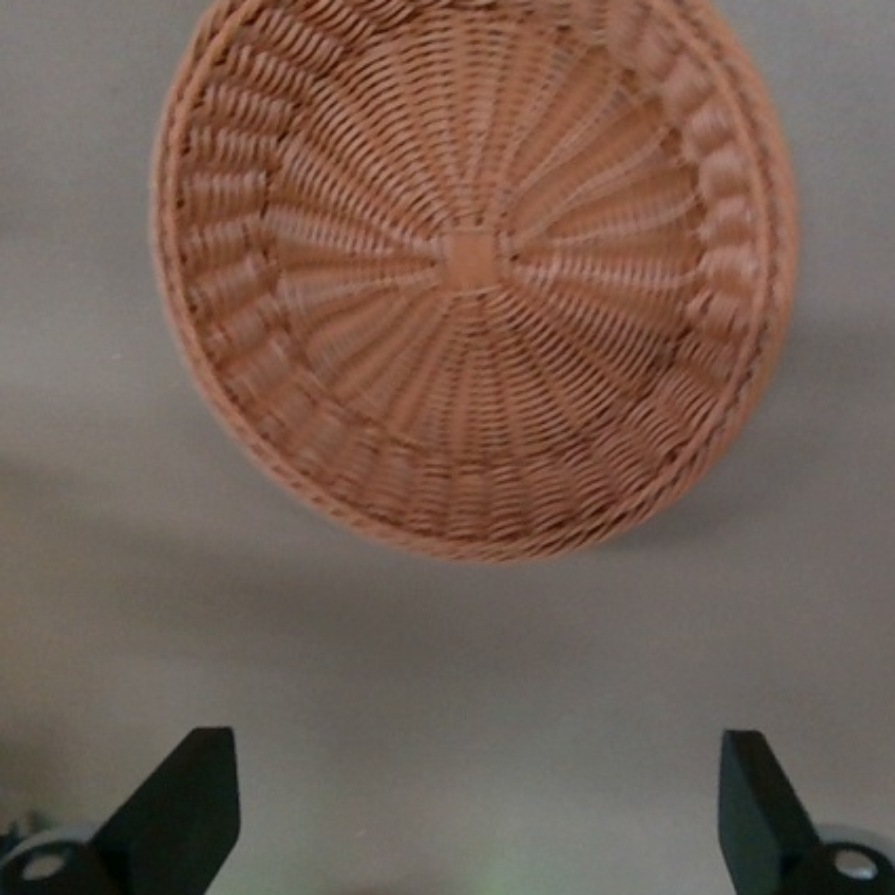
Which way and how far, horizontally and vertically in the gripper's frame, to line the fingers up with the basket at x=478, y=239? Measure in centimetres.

left: 1.9 cm, up: 12.7 cm

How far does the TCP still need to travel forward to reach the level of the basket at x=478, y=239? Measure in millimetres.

approximately 259 mm

